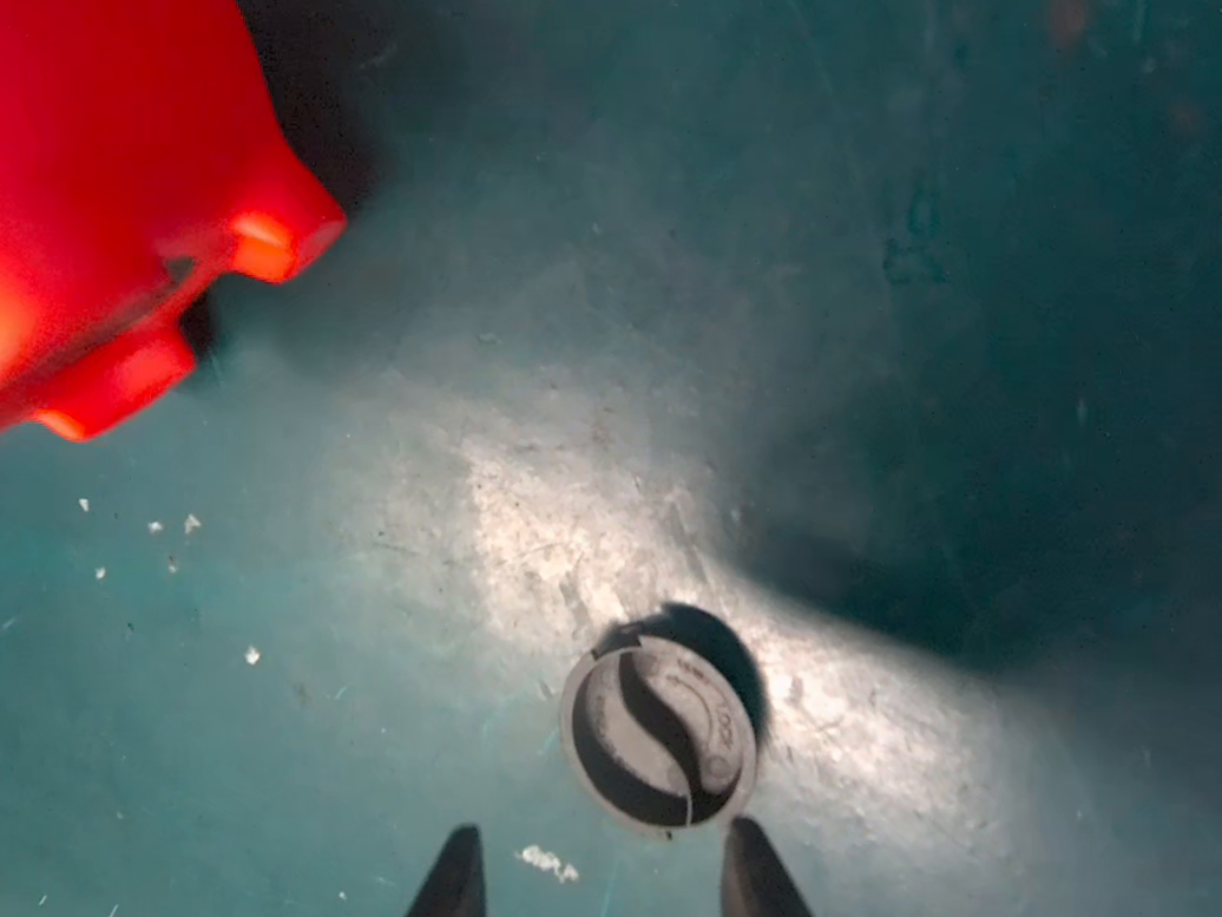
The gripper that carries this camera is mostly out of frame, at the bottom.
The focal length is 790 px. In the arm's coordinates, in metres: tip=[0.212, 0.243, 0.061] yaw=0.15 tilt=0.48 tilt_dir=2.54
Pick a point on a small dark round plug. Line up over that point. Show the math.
Small dark round plug: at (658, 735)
Where the gripper would land: (689, 692)
Error right in the image ≈ -0.005 m
Error up in the image ≈ -0.008 m
Image right, in the arm's axes = (cos(yaw), sin(yaw)) = (cos(0.15), sin(0.15)) = (0.989, 0.149)
Image up, in the arm's axes = (-sin(yaw), cos(yaw)) = (-0.149, 0.989)
Move = error right × image right + error up × image up = -0.005 × (0.989, 0.149) + (-0.008) × (-0.149, 0.989) = (-0.004, -0.009) m
Goal = tip + move = (0.212, 0.243) + (-0.004, -0.009) = (0.208, 0.234) m
Distance to move = √((-0.004)² + (-0.009)²) = 0.010 m
Lined up already (within 0.02 m)? 0.010 < 0.02, so yes
